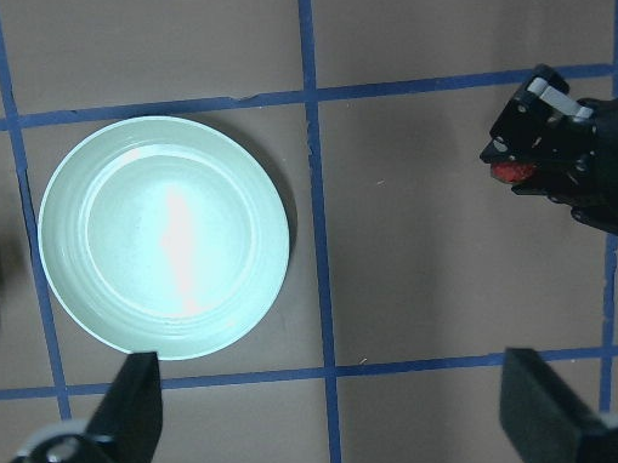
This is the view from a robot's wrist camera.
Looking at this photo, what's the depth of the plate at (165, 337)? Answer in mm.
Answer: Somewhere near 473 millimetres.
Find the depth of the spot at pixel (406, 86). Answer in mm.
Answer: 444 millimetres or so.
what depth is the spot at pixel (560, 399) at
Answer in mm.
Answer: 119 millimetres from the camera.
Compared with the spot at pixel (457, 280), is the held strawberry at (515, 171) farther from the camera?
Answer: No.
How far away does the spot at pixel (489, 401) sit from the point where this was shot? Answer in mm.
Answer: 508 millimetres or so.
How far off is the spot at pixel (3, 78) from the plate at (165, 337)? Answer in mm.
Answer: About 244 millimetres.
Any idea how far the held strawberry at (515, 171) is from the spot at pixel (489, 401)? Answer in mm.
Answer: It comes to 238 millimetres.
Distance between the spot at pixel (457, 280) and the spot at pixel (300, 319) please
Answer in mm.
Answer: I'd say 136 millimetres.
